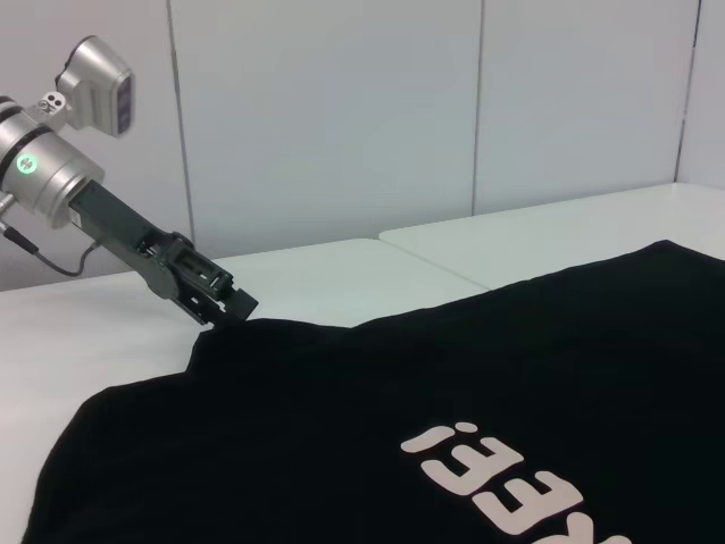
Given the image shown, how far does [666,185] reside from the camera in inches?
44.19

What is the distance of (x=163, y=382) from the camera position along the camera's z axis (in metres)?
0.48

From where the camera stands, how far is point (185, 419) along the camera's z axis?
0.44 m

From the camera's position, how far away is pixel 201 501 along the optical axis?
36.3 cm

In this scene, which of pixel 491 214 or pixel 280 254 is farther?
pixel 491 214

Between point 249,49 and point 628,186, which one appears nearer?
point 249,49

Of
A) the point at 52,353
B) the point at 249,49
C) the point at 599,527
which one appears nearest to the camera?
the point at 599,527

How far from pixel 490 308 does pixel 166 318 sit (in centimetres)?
29.3

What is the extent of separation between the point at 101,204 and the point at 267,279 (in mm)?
226

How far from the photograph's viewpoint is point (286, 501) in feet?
1.19

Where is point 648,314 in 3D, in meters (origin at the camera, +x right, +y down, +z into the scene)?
(0.251, 0.037, 0.606)

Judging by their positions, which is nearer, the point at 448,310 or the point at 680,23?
the point at 448,310

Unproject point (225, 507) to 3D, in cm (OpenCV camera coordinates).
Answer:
(-7.1, 12.2, 35.9)

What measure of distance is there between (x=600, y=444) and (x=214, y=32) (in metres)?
0.61

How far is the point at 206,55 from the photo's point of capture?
78.2 centimetres

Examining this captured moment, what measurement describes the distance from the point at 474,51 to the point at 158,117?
415mm

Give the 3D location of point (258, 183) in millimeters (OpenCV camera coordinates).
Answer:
(-128, -110, 853)

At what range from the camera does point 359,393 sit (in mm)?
470

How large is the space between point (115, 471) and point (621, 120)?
2.977 ft

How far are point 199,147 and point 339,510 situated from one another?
55.9 centimetres

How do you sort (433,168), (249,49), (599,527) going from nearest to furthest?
(599,527)
(249,49)
(433,168)

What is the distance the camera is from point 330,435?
1.387ft

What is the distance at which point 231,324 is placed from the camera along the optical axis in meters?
0.56
